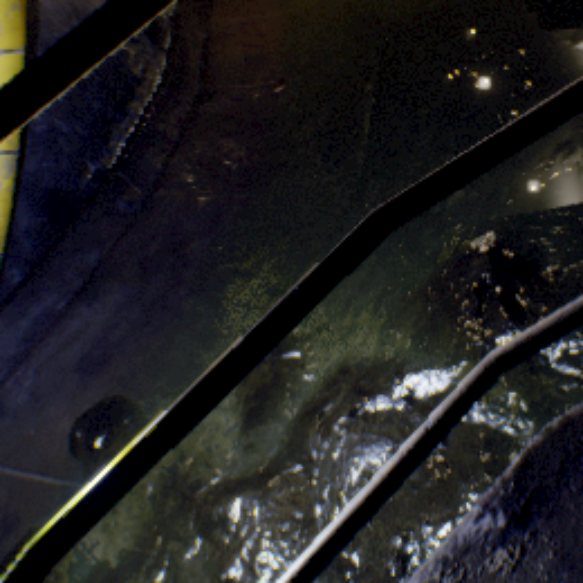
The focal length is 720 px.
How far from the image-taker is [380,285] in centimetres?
361

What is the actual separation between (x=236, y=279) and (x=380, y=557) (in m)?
1.92

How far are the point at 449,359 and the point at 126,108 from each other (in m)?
2.89

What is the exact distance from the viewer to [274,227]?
4.17 m

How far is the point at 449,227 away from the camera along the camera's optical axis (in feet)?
11.6

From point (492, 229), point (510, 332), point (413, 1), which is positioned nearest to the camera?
point (510, 332)

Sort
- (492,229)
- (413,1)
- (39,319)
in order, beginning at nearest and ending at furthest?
(492,229) → (39,319) → (413,1)

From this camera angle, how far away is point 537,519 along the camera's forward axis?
4.90 feet

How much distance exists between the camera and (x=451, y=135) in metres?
3.95

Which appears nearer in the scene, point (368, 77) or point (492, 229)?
point (492, 229)

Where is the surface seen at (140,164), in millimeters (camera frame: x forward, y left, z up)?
(4596, 920, 811)

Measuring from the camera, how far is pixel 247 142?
15.5 feet

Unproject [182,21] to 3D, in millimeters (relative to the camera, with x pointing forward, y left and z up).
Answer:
(5597, 857, 2150)

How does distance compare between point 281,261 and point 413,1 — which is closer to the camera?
point 281,261

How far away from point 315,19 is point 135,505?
12.5 ft

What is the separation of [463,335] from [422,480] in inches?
23.9

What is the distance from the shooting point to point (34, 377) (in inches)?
163

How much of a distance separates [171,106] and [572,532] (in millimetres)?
4110

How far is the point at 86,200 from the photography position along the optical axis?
4445mm

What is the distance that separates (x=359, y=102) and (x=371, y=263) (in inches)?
51.2

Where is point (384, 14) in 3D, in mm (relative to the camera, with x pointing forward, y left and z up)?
(5303, -721, 2164)

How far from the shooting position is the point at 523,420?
102 inches

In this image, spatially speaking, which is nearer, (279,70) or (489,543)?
(489,543)
